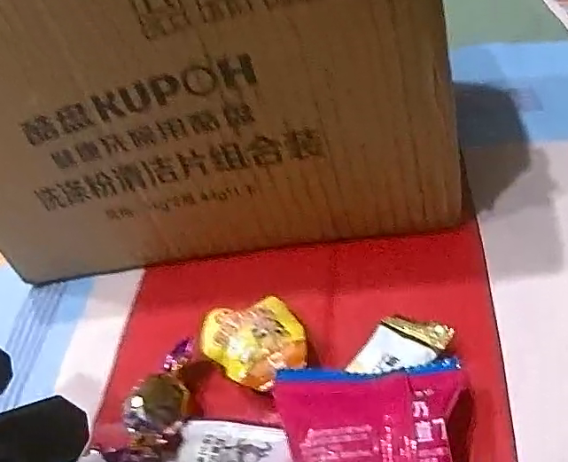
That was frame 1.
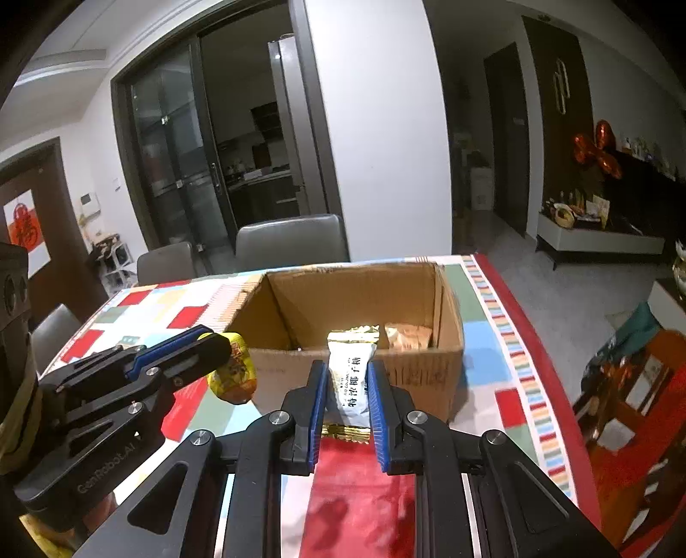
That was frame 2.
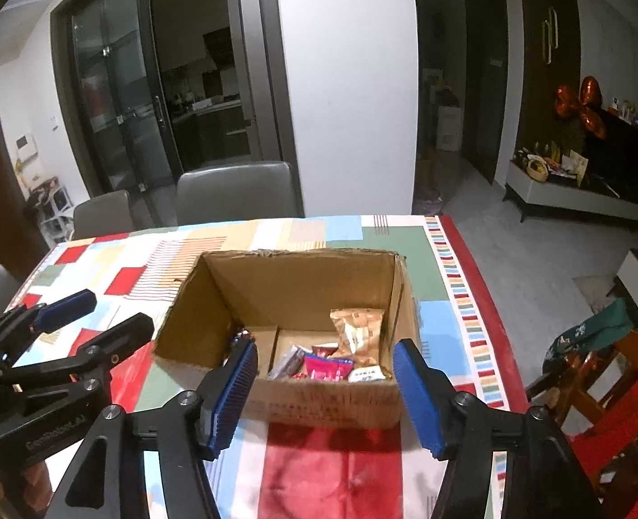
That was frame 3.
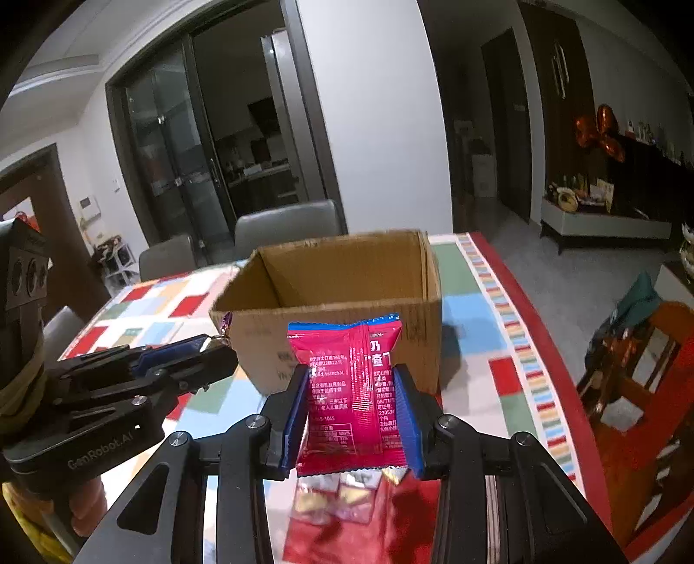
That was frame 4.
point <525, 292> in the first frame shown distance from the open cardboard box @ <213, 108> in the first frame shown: 5.2 inches
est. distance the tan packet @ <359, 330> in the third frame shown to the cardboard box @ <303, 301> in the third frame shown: 3.1 inches
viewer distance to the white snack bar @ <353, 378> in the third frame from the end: 4.5 inches
